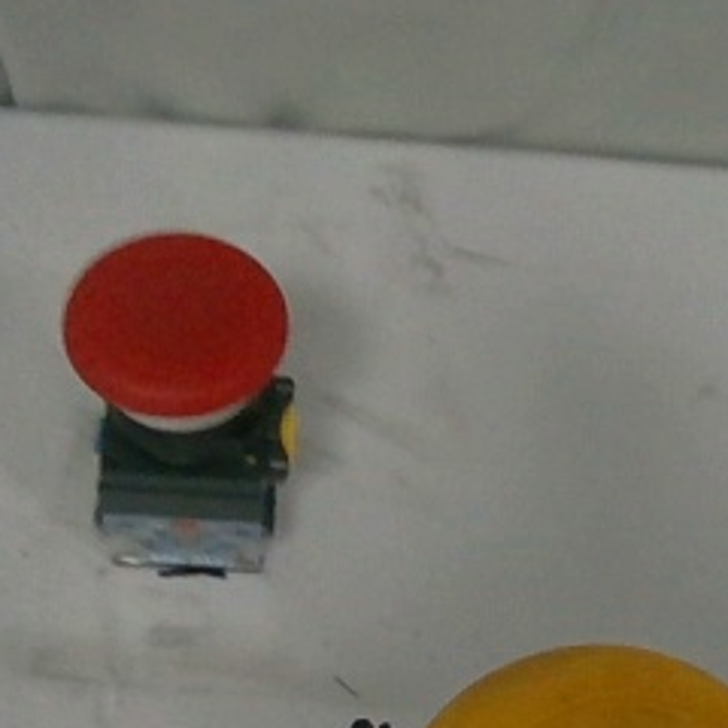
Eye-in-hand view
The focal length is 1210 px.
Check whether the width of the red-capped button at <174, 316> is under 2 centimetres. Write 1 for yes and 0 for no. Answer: 0
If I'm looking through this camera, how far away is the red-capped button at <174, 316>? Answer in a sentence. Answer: The picture puts the red-capped button at <174, 316> at a depth of 20.7 centimetres.
